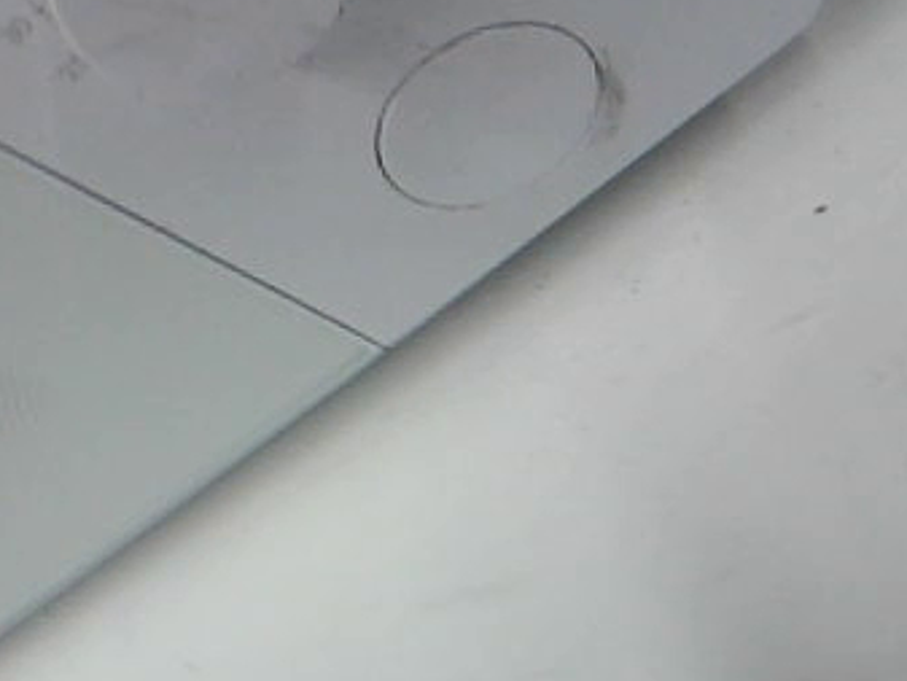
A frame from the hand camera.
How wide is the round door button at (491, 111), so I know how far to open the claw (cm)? approximately 3.5 centimetres
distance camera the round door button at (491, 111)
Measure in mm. approximately 214 millimetres
